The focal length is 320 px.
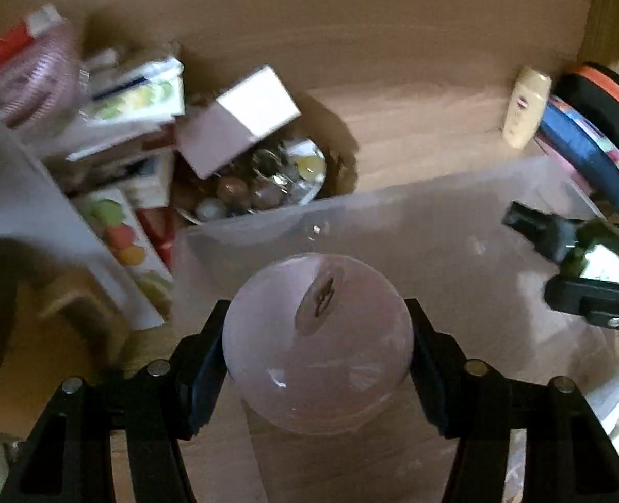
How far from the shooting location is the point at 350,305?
0.088 meters

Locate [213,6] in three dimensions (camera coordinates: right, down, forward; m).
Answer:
(-0.067, -0.161, 0.158)

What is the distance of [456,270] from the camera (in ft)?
0.708

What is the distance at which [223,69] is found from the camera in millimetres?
198

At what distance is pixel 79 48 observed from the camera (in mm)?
107

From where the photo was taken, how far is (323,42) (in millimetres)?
203

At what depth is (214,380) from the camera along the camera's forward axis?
0.086 m

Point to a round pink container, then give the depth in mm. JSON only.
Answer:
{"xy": [316, 346], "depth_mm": 81}

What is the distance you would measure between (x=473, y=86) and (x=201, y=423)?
360mm

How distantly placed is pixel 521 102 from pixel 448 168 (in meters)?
0.130

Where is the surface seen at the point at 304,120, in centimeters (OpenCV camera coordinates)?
(-0.5, -11.0, 25.3)

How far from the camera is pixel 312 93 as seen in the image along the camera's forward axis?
0.236 meters

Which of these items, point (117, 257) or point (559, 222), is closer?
point (559, 222)

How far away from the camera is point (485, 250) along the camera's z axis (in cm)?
22.4

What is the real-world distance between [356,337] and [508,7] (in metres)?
0.344

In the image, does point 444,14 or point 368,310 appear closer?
point 368,310

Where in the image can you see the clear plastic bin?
[422,207]

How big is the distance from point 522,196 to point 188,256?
9.64 inches
